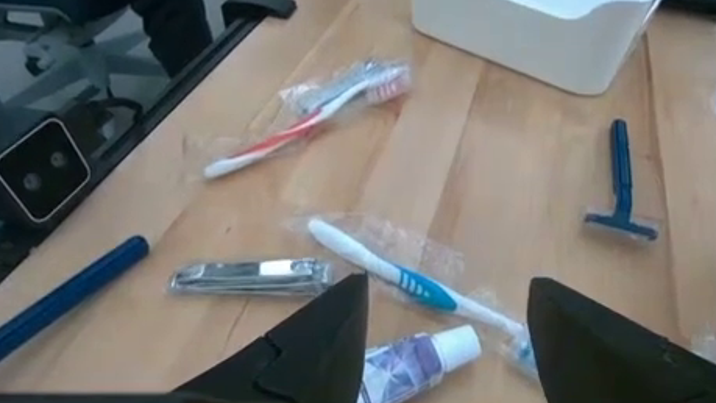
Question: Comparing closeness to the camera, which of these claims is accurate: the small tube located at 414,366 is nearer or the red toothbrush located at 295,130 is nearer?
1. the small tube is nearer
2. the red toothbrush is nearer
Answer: 1

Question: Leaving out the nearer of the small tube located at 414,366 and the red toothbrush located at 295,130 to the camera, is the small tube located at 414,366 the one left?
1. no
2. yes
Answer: 1

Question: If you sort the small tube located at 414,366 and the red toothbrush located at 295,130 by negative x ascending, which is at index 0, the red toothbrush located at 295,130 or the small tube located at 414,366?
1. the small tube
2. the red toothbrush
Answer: 1

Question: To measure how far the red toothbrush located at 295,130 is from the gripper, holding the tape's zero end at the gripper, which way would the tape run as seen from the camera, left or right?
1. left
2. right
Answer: 1

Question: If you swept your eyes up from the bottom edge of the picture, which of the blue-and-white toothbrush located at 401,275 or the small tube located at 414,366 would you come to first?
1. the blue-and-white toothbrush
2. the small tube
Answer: 2

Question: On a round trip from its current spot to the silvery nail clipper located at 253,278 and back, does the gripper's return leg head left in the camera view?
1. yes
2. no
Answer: 2

